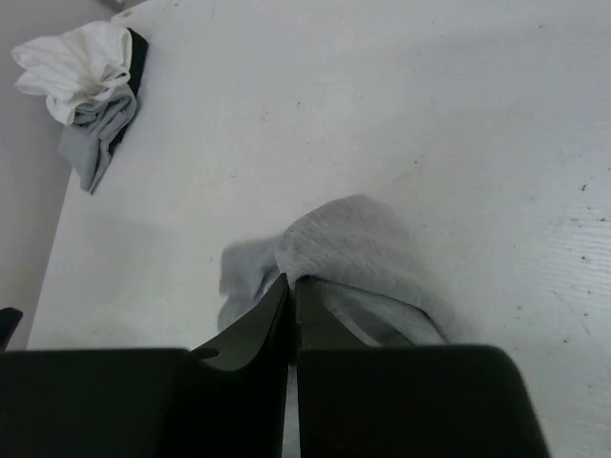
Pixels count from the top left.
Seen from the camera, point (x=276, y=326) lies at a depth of 9 cm.
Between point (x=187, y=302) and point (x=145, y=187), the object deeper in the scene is point (x=145, y=187).
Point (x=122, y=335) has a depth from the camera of 44 cm.
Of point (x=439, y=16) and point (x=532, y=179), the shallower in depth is point (x=532, y=179).
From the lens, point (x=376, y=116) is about 30 cm away.
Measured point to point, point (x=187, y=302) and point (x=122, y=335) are 12 cm apart.
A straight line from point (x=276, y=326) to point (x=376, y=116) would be 24 cm long.
